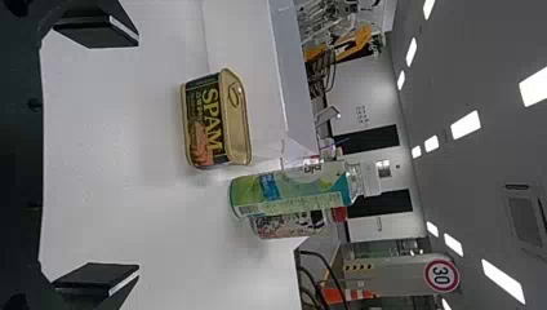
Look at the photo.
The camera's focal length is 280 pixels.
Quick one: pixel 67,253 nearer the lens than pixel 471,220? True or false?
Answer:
true
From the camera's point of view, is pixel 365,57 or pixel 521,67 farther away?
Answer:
pixel 365,57
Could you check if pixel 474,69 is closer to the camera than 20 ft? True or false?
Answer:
true
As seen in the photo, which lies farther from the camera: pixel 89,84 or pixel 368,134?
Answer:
pixel 368,134
